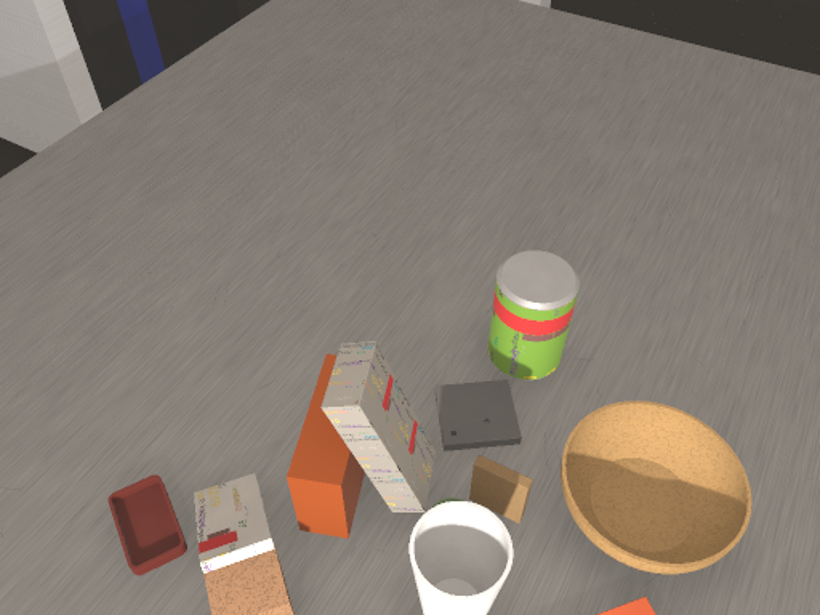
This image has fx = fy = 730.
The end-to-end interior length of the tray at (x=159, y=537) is 0.07 m.
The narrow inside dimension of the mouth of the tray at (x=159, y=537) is 0.04 m.
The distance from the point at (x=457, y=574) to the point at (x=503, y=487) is 0.08 m.
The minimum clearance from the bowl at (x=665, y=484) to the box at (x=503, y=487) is 0.03 m.
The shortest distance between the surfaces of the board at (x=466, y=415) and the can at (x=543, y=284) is 0.01 m.
